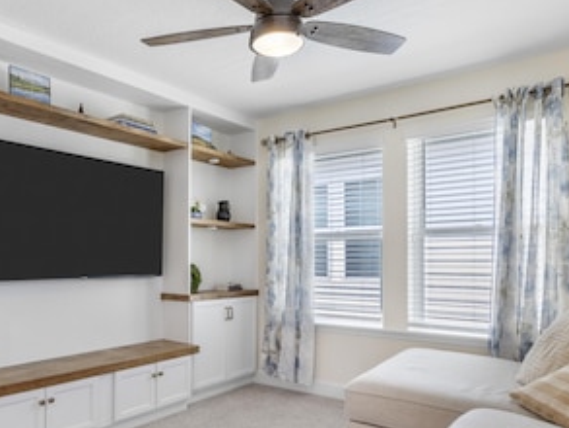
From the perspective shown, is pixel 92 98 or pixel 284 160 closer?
pixel 92 98

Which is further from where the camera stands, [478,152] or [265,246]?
[265,246]

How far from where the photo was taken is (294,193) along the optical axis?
4.36 m

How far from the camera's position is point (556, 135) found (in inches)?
136

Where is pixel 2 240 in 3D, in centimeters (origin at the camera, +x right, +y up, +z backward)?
(-174, -16, -274)

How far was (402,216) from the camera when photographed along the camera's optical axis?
404 centimetres

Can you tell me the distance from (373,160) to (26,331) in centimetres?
302

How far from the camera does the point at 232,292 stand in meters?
4.29

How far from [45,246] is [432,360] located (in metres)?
2.56

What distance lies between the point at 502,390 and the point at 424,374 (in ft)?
1.26

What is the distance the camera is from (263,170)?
4.75 metres

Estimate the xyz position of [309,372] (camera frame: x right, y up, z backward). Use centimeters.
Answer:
(19, -140, -422)

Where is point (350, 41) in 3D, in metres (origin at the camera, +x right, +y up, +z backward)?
(0.28, 0.81, -2.48)

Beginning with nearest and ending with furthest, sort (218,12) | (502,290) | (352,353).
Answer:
(218,12) < (502,290) < (352,353)

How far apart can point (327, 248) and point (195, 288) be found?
4.07 ft

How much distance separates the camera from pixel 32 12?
264 cm

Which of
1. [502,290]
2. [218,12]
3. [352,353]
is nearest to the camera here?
[218,12]

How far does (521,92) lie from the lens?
11.8ft

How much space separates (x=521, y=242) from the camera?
349cm

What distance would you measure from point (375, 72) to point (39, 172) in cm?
248

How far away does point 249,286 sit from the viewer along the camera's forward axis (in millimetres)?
4689

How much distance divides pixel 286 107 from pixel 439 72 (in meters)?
1.31
